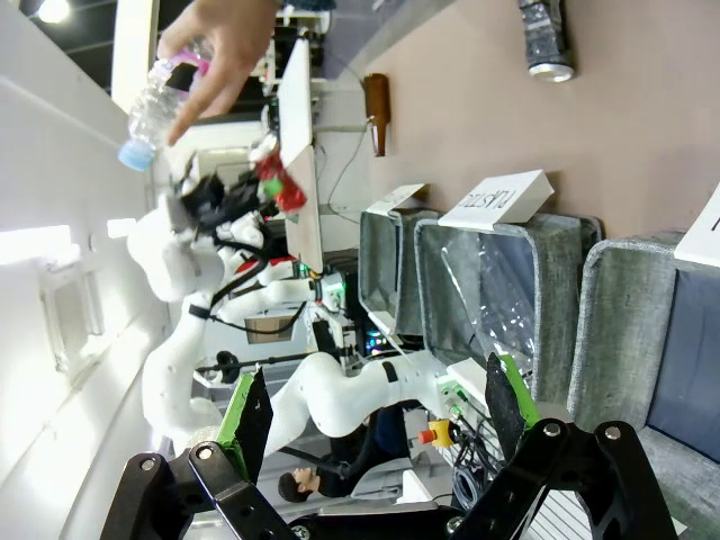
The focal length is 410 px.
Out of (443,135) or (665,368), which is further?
(443,135)

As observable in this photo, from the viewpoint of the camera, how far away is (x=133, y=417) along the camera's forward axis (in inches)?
135.87

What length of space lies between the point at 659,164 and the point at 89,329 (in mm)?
3673

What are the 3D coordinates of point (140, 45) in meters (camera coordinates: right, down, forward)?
(-3.132, -3.298, 4.586)

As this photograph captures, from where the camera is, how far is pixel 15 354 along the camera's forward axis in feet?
5.78

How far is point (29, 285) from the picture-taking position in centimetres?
205.7

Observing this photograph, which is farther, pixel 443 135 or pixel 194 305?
pixel 194 305

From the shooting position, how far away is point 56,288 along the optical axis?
7.975ft

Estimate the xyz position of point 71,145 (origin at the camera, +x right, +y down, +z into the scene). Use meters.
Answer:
(-2.482, -1.132, 2.783)

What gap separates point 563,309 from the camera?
1.233 ft

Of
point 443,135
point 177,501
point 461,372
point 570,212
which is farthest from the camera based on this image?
point 443,135

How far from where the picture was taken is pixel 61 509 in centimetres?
174.0

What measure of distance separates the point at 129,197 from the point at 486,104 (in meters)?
4.93

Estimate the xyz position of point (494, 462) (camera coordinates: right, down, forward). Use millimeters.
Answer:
(314, 435, 860)

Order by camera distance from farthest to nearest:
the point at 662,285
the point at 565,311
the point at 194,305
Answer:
the point at 194,305, the point at 565,311, the point at 662,285

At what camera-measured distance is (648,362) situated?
0.32m

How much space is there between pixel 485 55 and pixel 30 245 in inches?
112.09

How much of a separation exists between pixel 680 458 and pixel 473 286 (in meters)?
0.41

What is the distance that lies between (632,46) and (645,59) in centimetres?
2.0

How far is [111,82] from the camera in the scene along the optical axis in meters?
4.53

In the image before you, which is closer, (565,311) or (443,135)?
(565,311)

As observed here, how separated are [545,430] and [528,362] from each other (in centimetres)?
45.6

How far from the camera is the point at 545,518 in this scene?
0.69 m
